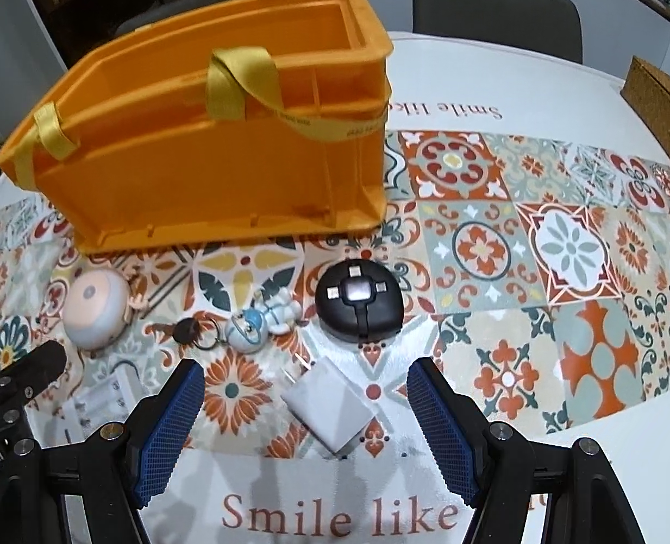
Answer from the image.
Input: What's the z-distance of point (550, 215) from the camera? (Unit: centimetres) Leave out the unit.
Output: 25.7
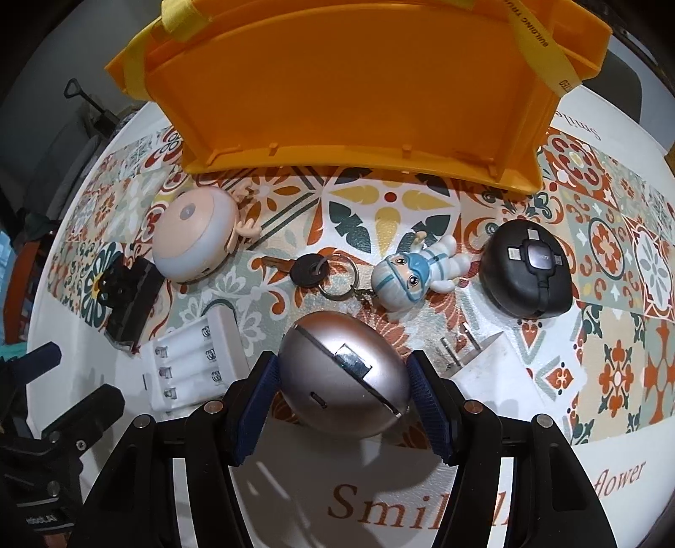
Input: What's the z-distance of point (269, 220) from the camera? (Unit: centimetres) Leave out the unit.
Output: 16.4
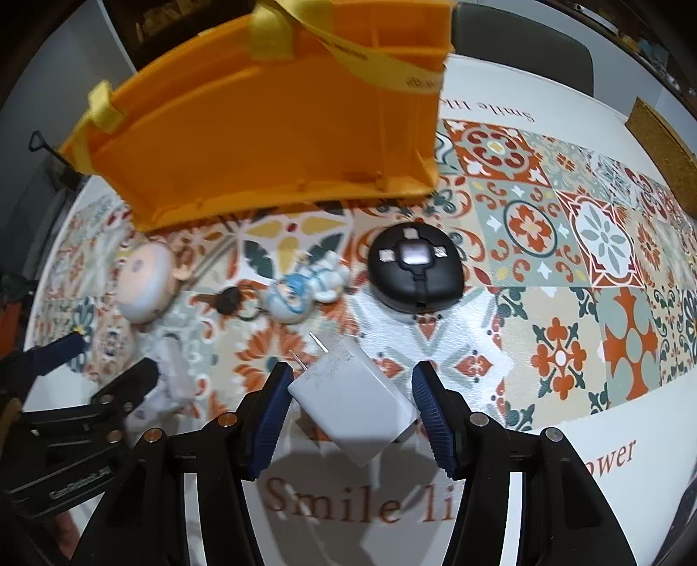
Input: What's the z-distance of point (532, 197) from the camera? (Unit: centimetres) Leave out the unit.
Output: 17.9
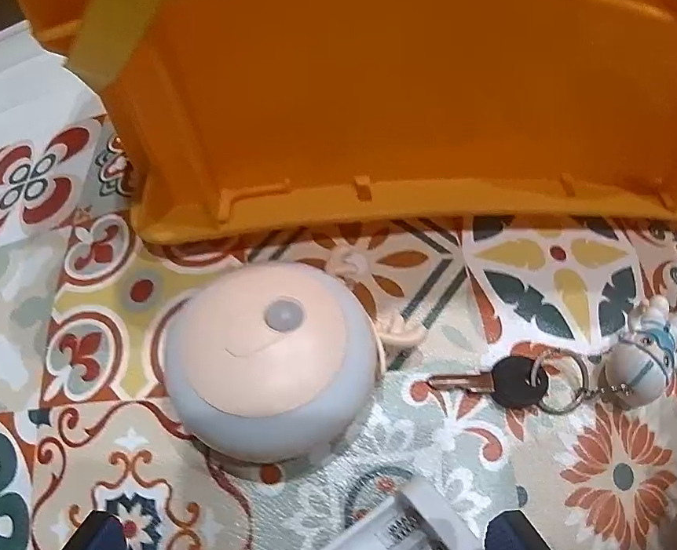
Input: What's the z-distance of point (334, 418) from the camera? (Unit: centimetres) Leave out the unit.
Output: 14.0
